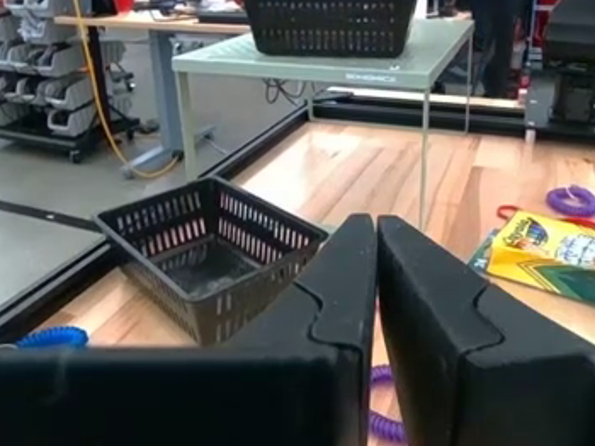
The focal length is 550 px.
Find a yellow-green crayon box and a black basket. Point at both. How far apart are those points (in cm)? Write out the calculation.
Yellow-green crayon box: pixel (566, 259), depth ≈ 40.5 cm
Black basket: pixel (313, 21), depth ≈ 46.0 cm
Difference in the image plane ≈ 26.6 cm
Depth difference = 46.0 - 40.5 = 5.5 cm
Total distance = √(difference in the image plane² + depth difference²) = √(26.6² + 5.5²) = 27.2 cm
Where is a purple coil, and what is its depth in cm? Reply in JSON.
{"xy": [570, 200], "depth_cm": 53.8}
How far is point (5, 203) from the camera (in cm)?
239.8
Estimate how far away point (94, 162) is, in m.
2.835
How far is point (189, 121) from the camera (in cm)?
51.5
